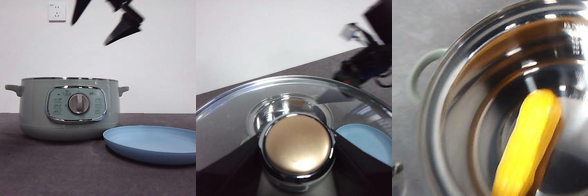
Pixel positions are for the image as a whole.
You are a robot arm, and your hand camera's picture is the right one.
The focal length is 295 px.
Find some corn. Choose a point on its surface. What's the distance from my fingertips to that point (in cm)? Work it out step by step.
Where the fingertips would meet: at (509, 172), depth ≈ 13.4 cm
Corn: at (525, 152), depth ≈ 29.1 cm
Ahead = object depth - fingertip depth = 29.1 - 13.4 = 15.7 cm
Right of the fingertips ≈ 1.5 cm
Down from the fingertips ≈ 1.1 cm
Distance = sqrt(ahead^2 + right^2 + down^2) = sqrt(15.7^2 + 1.5^2 + 1.1^2) = 15.8 cm
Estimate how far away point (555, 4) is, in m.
0.284
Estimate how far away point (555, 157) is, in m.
0.341
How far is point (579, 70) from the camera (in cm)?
33.1
